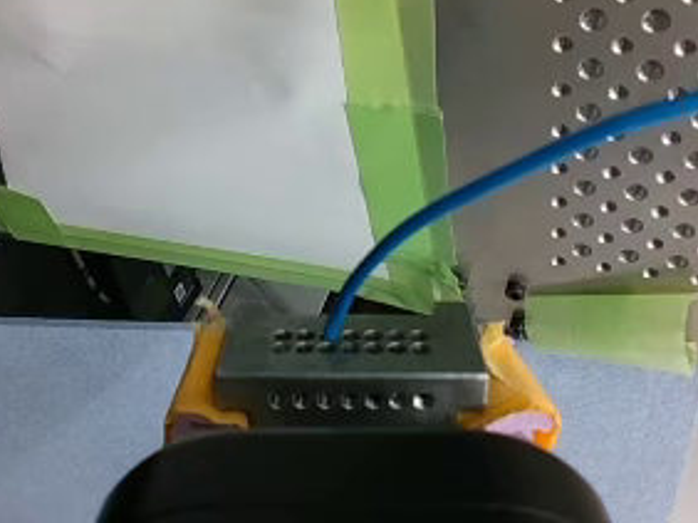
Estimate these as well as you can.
[request] Because of the green tape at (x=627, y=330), which side of the frame is the risky lane, right or left?
[reply] right
[request] Pulling the green tape toward the side edge of the photo it's farthest from: left or right?
[reply] left
